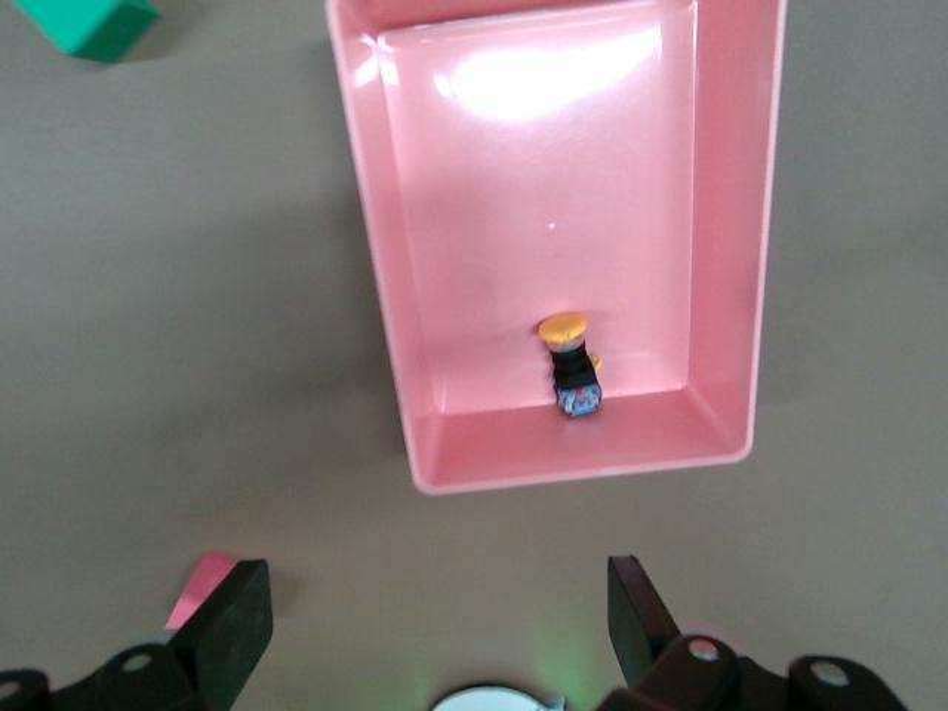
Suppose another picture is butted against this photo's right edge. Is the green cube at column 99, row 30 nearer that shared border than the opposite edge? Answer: no
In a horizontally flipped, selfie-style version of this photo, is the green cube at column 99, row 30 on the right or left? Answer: right
